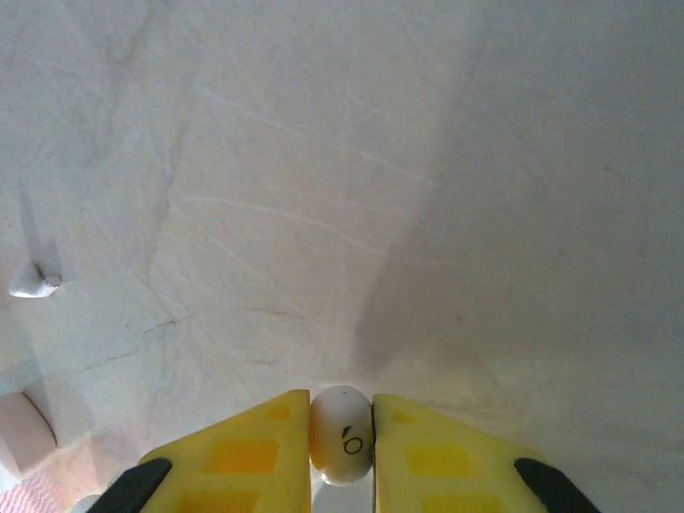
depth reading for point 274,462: 6 cm
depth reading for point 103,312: 18 cm
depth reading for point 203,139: 11 cm
